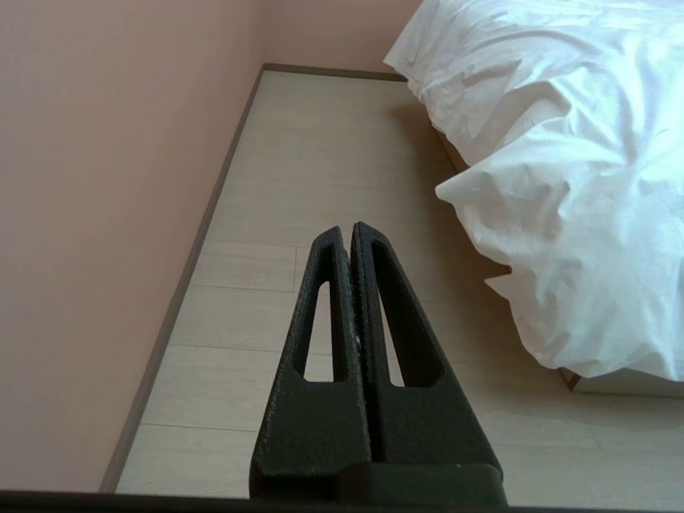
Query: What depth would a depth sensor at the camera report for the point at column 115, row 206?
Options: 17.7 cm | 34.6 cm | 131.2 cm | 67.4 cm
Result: 67.4 cm
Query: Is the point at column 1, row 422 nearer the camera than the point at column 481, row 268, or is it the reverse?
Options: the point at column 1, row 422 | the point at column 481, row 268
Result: the point at column 1, row 422
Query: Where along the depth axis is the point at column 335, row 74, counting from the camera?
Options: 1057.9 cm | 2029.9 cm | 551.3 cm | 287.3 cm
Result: 287.3 cm
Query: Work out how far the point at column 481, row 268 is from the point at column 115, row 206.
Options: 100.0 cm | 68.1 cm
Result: 100.0 cm
